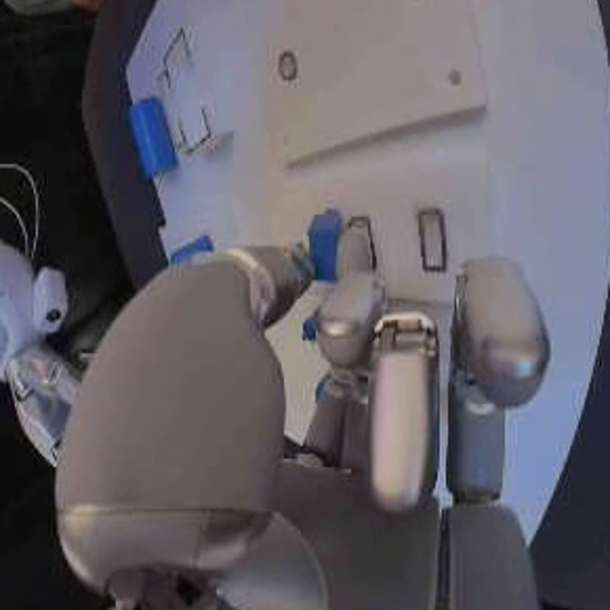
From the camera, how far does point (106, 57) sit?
0.919 ft

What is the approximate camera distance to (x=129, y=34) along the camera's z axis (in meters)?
0.229

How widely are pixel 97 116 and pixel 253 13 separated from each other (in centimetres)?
40.6

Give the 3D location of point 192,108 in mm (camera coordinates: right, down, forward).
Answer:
(-78, -110, 173)

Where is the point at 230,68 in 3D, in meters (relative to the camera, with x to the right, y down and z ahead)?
(-0.045, -0.119, 0.152)

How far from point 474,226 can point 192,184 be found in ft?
0.719

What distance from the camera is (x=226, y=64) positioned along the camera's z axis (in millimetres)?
152

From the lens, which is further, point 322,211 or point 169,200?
point 169,200

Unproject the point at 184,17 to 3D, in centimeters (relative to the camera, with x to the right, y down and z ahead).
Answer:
(-9.0, -17.6, 16.3)

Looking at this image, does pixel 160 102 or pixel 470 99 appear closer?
pixel 470 99

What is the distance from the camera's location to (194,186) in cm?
23.1

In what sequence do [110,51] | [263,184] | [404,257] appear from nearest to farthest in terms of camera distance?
[404,257] < [263,184] < [110,51]

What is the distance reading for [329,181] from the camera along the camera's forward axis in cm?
14.6

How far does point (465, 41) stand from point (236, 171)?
156 mm

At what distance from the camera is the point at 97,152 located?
403 mm

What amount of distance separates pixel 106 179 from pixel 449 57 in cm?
53.2

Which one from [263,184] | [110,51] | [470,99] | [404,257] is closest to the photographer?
[470,99]

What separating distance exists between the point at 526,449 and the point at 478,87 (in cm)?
15.1

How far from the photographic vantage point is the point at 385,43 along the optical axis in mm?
97

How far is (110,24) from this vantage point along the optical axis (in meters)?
0.249

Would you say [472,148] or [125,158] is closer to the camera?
[472,148]

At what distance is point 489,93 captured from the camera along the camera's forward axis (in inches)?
3.39
